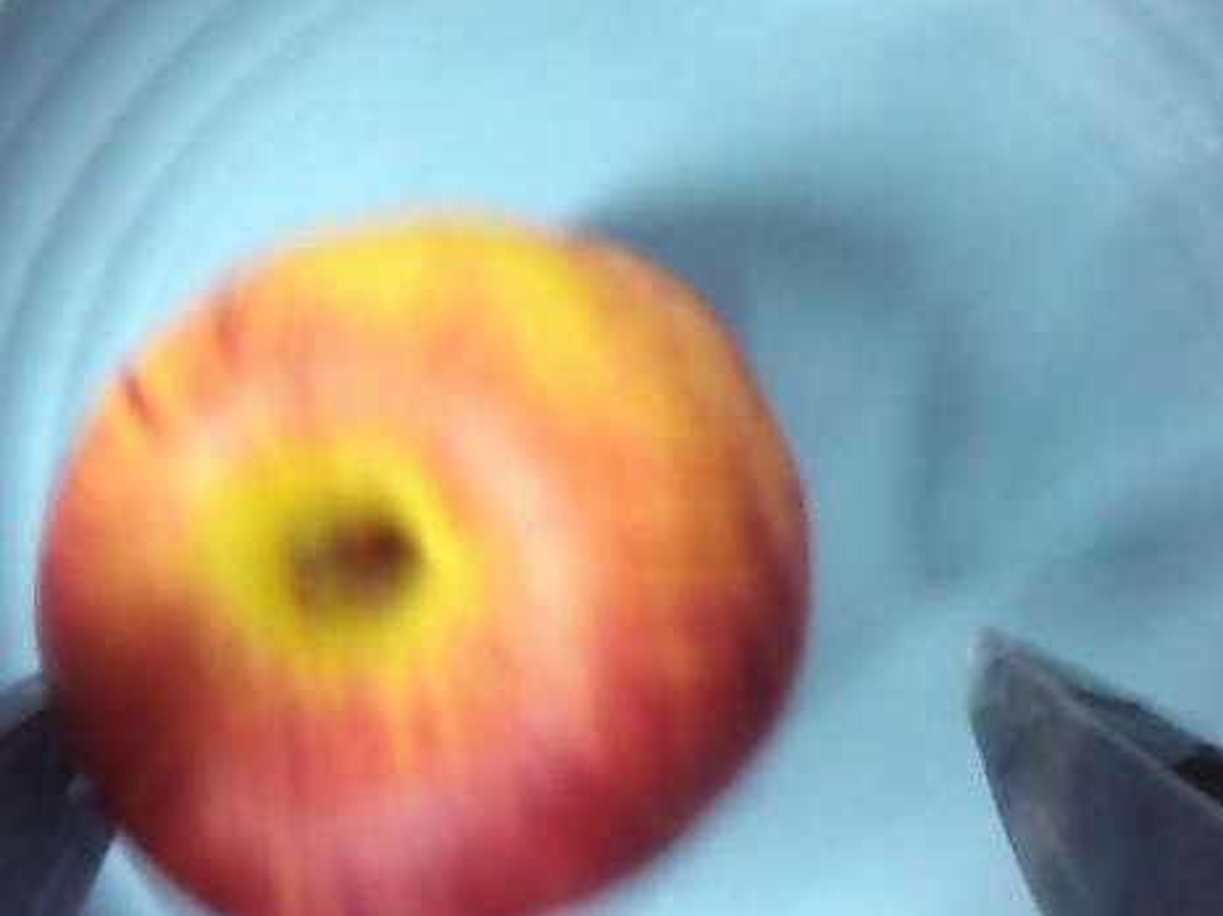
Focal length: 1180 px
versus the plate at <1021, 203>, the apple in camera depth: closer
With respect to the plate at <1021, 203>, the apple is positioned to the left in the frame.
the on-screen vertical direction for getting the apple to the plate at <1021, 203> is up
